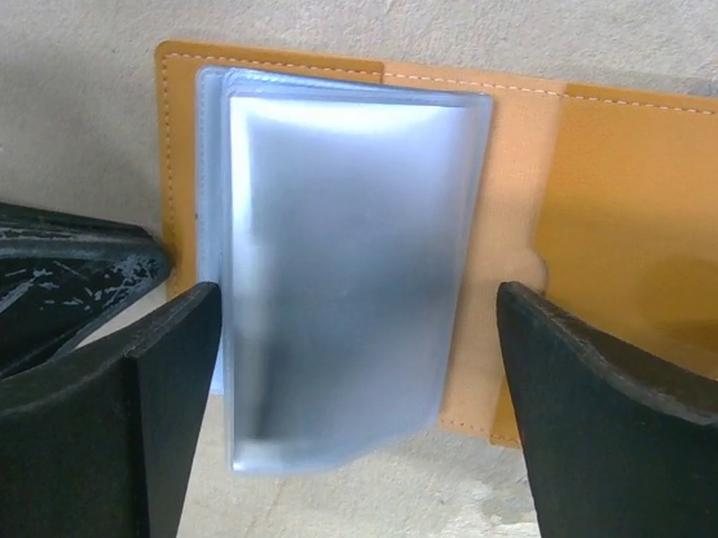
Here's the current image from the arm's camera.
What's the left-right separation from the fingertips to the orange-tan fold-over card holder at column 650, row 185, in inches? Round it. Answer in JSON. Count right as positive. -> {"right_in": 3}
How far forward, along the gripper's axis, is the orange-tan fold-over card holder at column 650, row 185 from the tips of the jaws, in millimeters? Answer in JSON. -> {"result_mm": 14}
